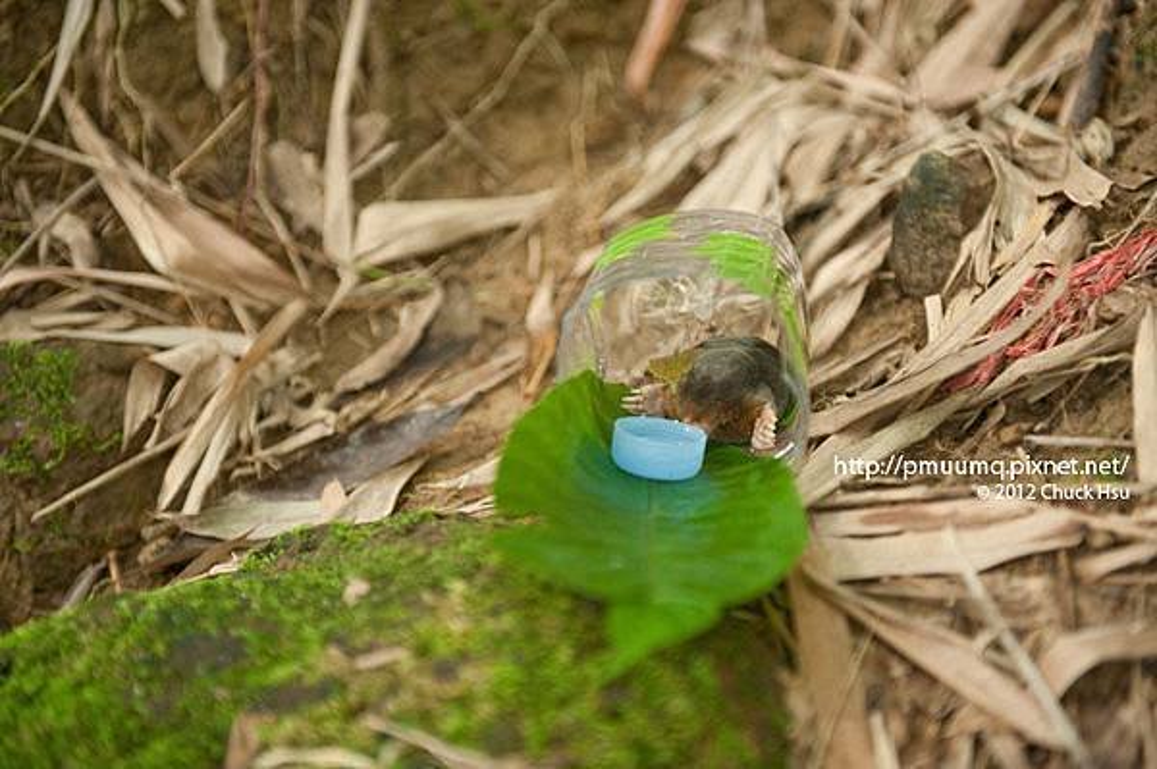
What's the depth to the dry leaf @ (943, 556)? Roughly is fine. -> 55 cm
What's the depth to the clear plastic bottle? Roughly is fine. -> 75 cm
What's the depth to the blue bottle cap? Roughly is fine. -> 59 cm
